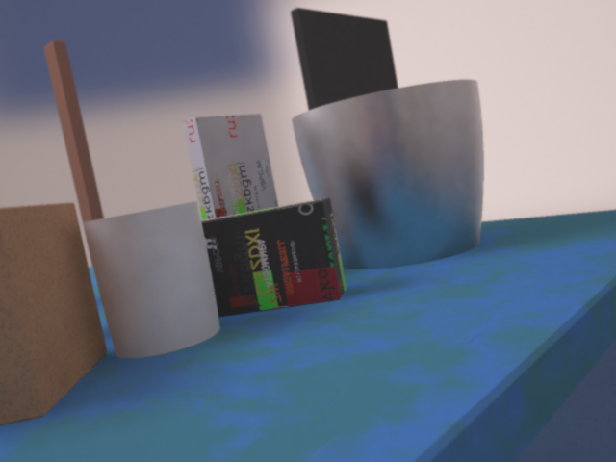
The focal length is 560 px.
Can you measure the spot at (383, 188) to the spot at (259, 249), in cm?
11 centimetres

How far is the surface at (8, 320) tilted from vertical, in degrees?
0 degrees

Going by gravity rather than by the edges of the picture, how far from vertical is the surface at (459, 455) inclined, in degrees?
0 degrees

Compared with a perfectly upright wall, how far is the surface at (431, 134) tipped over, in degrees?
4 degrees

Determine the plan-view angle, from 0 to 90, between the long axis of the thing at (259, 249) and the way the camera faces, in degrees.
78 degrees

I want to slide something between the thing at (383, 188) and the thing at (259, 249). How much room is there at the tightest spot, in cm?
5 centimetres

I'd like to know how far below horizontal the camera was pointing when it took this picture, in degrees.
5 degrees

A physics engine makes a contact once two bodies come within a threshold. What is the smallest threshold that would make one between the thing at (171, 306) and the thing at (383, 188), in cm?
13 centimetres

